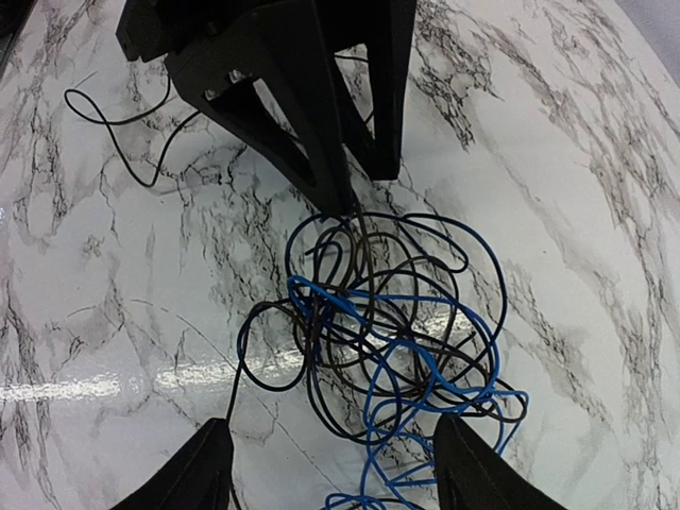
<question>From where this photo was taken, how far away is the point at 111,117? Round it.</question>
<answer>22 centimetres</answer>
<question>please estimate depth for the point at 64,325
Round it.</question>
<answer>18 centimetres</answer>
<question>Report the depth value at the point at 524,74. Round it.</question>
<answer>23 centimetres</answer>
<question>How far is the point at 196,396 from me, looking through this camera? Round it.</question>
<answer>17 centimetres</answer>
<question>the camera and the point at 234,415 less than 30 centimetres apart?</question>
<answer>Yes</answer>
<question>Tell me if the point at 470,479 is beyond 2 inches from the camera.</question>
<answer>Yes</answer>
